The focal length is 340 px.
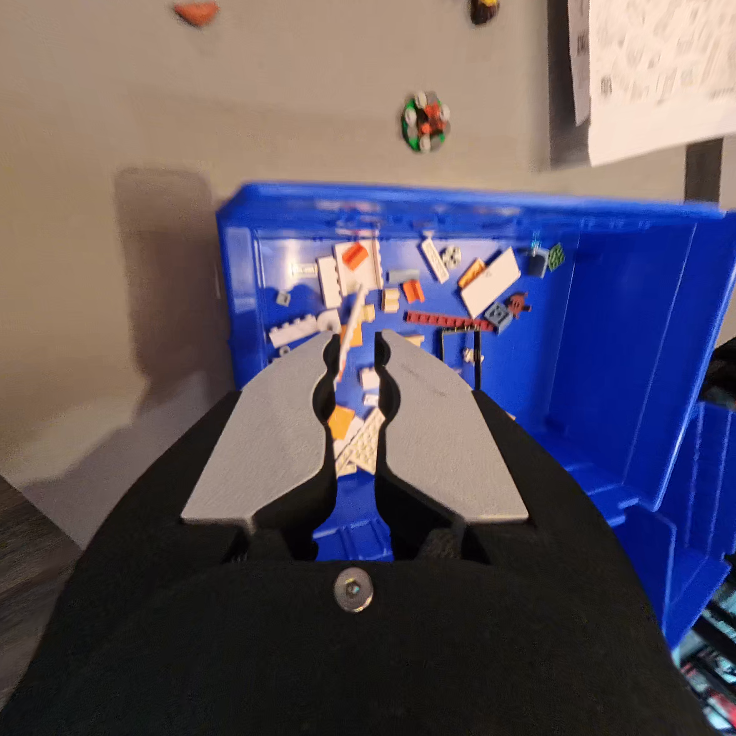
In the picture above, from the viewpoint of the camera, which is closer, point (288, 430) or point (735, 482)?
point (288, 430)

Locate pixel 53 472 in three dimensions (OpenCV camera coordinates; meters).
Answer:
(-0.199, 0.066, 0.210)

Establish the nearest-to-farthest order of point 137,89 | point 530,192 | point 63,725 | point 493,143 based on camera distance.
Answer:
point 63,725 → point 137,89 → point 493,143 → point 530,192

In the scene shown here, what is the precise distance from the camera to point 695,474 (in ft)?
1.64

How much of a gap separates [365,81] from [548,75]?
13.7 cm

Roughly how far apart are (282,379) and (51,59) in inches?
7.94

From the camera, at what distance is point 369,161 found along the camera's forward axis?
213mm

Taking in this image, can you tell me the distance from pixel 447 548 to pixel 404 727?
0.02 m

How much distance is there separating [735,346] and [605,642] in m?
2.66

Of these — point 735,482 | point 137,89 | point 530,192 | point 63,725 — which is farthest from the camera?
point 735,482

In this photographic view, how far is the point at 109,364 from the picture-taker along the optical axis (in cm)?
20.1

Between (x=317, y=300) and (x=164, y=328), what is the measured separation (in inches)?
3.81

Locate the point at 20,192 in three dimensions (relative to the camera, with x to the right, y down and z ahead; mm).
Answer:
(-176, -89, 162)

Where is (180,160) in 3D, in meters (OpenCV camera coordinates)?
(-0.104, -0.115, 0.180)

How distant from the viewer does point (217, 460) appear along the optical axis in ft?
0.24

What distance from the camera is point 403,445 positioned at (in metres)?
0.08

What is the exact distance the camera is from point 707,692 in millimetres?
3271

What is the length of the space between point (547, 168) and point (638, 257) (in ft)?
0.31

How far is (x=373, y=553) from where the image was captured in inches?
8.63

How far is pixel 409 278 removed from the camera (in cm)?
24.1

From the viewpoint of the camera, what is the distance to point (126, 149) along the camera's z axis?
0.17 m

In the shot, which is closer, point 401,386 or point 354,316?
point 401,386

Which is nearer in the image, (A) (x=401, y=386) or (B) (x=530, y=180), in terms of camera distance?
(A) (x=401, y=386)
